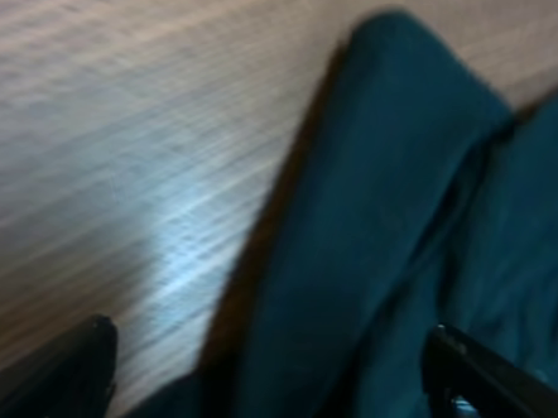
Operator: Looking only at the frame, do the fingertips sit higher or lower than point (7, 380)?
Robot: In the frame, the fingertips appear higher than point (7, 380).
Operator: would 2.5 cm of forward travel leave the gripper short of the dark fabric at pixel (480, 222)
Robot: yes
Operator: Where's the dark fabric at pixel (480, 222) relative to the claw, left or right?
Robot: Right, as far as I can tell.
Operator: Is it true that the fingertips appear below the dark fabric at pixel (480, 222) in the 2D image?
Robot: Yes.
